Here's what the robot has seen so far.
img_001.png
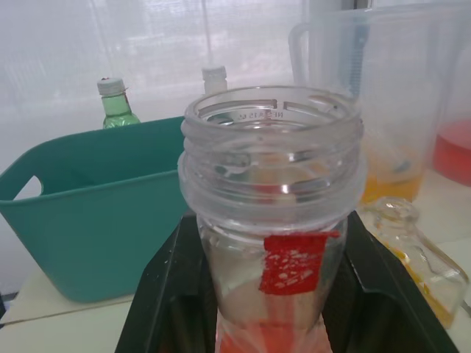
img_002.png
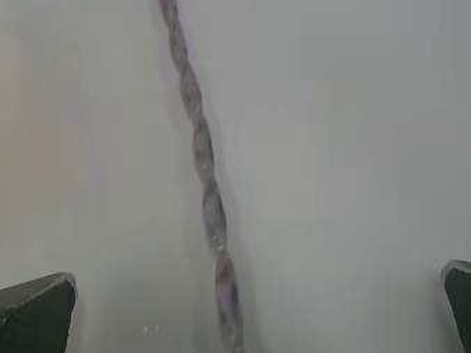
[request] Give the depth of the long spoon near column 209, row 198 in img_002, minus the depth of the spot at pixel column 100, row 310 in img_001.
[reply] -19.8 cm.
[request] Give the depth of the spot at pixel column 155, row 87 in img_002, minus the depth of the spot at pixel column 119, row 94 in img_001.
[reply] -31.4 cm.
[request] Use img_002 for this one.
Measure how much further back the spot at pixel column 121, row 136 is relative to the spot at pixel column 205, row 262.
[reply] 3.0 cm.
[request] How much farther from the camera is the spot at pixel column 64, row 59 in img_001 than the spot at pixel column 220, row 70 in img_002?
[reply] 42.2 cm.
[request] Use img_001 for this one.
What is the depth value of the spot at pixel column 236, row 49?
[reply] 60.9 cm.
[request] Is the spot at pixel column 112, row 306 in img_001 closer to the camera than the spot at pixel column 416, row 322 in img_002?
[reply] No.
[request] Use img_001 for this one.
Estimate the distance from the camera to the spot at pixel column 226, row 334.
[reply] 7.1 cm.
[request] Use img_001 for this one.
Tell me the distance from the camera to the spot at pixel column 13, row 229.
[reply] 27.2 cm.
